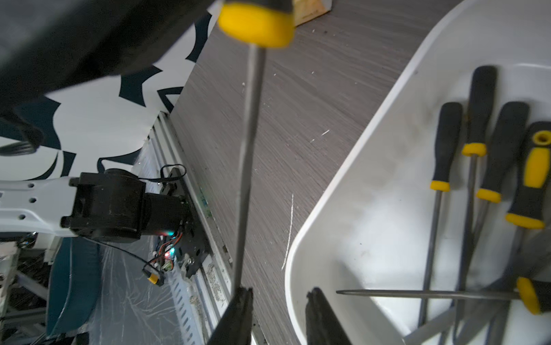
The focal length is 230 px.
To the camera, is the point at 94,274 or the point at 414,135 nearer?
the point at 414,135

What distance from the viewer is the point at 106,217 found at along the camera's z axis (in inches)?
11.68

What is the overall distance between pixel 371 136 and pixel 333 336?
114 millimetres

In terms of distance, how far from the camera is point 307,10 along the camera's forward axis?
28.4 cm

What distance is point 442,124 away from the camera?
6.21 inches

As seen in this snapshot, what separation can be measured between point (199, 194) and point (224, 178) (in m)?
0.069

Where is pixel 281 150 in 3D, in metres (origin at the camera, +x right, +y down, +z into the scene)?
(0.008, -0.027, 0.298)

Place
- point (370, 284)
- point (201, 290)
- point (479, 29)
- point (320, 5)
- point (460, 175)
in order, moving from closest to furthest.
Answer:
point (479, 29), point (460, 175), point (370, 284), point (320, 5), point (201, 290)

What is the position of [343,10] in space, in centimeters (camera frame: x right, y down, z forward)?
(8.3, -18.3, 27.0)

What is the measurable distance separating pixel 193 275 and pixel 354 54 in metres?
0.358

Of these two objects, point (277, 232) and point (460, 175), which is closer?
point (460, 175)

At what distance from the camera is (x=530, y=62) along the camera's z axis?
143 millimetres

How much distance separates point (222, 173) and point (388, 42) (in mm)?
280

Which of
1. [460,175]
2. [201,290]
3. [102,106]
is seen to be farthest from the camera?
[102,106]

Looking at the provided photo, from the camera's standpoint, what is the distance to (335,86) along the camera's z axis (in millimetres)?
258

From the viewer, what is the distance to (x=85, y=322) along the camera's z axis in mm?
619

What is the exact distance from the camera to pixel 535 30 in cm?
12.7

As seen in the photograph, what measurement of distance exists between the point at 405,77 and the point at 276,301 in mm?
236

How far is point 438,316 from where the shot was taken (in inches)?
5.97

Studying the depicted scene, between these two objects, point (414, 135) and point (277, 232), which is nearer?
point (414, 135)

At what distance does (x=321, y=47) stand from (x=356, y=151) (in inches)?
7.41

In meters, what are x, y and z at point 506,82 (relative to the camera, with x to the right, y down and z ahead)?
(0.159, -0.058, 0.150)

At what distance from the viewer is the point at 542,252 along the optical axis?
0.410ft
